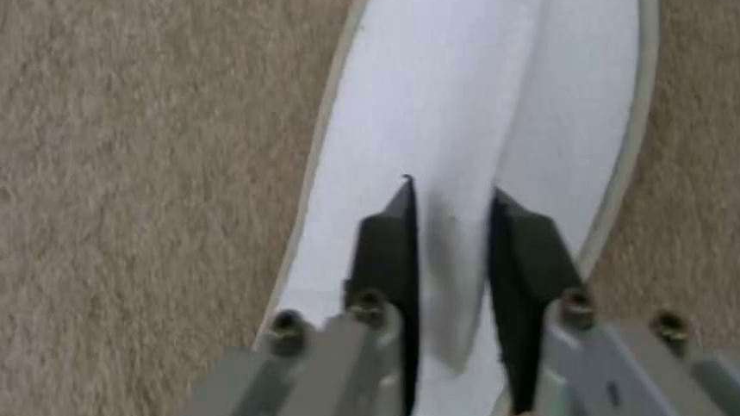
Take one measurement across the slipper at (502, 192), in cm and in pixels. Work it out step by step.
True size ≈ 12.3 cm
Edges: (312, 139), (612, 223)
Apparent size = sqrt((612 - 312)^2 + (223 - 139)^2) = 312 px
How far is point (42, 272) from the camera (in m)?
0.183
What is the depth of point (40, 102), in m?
0.188
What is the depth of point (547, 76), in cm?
14.5
